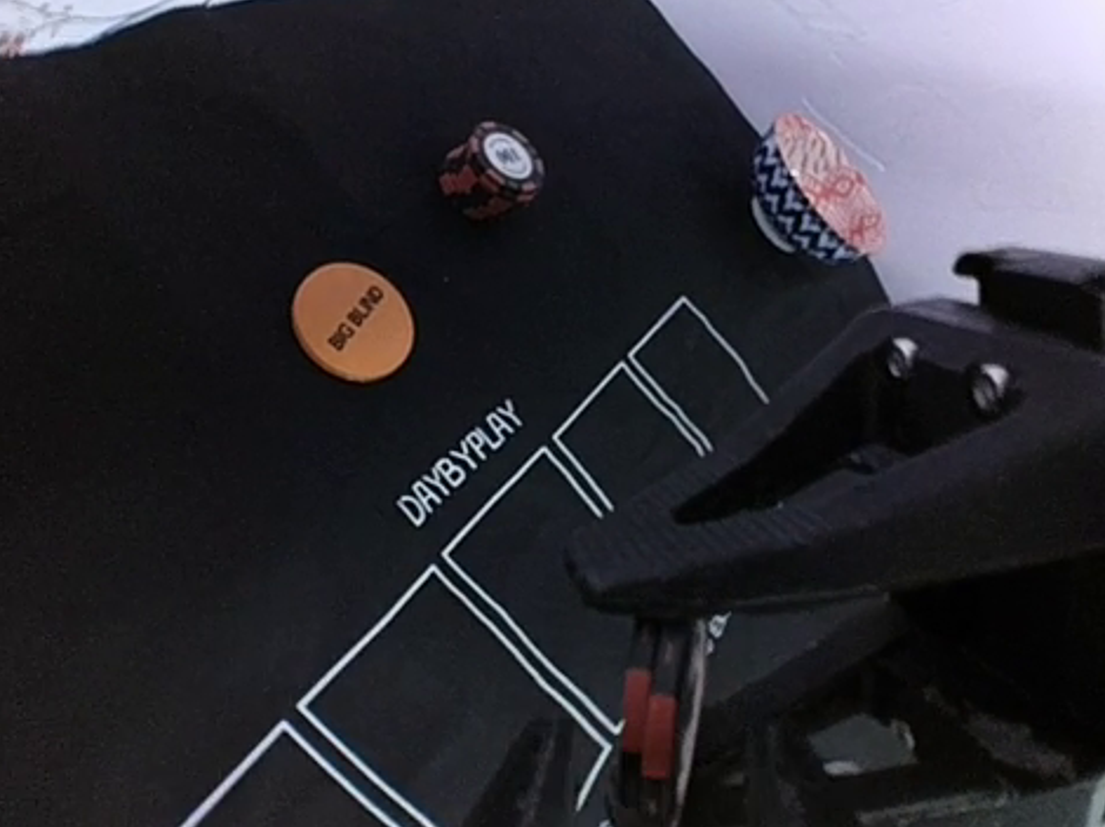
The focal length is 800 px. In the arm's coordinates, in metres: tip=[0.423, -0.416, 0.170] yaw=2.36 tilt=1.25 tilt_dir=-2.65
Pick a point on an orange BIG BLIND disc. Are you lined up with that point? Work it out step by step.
Orange BIG BLIND disc: at (353, 323)
Spot straight below the gripper: (661, 752)
Gap right in the image ≈ -0.016 m
Gap up in the image ≈ 0.168 m
Image right, in the arm's axes = (cos(yaw), sin(yaw)) = (cos(2.36), sin(2.36)) = (-0.710, 0.704)
Image up, in the arm's axes = (-sin(yaw), cos(yaw)) = (-0.704, -0.710)
Move = gap right * image right + gap up * image up = -0.016 * (-0.710, 0.704) + 0.168 * (-0.704, -0.710) = (-0.107, -0.131) m
Target = tip + move = (0.423, -0.416) + (-0.107, -0.131) = (0.316, -0.547) m
Length of the move = sqrt((-0.107)^2 + (-0.131)^2) = 0.169 m
Lined up (within 0.02 m)? 0.169 >= 0.02, so no
